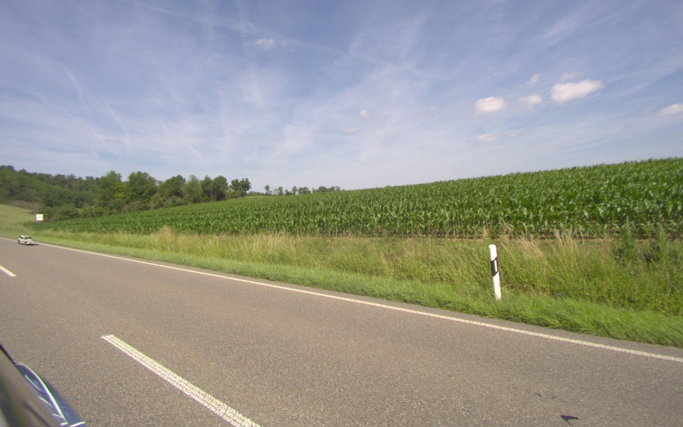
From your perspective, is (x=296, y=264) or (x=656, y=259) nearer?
(x=656, y=259)

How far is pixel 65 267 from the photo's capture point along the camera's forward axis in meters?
12.0

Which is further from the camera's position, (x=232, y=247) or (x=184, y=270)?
(x=232, y=247)

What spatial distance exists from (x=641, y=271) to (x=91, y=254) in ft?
66.2

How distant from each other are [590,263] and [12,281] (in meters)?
13.3

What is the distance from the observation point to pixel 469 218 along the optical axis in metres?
12.2

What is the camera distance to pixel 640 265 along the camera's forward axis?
689 cm

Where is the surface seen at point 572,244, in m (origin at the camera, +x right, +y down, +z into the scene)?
(5.32, 0.69, 8.45)

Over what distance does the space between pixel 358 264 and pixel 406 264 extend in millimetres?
1242

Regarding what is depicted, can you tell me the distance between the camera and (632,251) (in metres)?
7.21

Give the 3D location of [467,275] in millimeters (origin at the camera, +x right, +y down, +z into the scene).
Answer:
(2702, 1293, 7834)

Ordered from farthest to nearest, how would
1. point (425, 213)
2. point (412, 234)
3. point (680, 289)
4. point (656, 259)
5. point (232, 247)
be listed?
point (425, 213) > point (232, 247) > point (412, 234) > point (656, 259) > point (680, 289)

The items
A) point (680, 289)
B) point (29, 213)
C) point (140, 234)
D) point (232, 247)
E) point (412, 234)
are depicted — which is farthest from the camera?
point (140, 234)

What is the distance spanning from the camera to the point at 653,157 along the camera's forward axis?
27414 mm

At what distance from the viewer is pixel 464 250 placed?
9.27 m

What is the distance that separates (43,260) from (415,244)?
48.2 ft

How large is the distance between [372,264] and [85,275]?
317 inches

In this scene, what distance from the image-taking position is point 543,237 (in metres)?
9.73

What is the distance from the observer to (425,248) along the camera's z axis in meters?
9.99

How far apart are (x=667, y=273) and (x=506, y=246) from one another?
10.7 ft

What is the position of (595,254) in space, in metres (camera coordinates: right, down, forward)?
(5.18, 0.81, 7.46)

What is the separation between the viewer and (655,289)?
19.5 feet

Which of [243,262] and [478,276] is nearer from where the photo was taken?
[478,276]
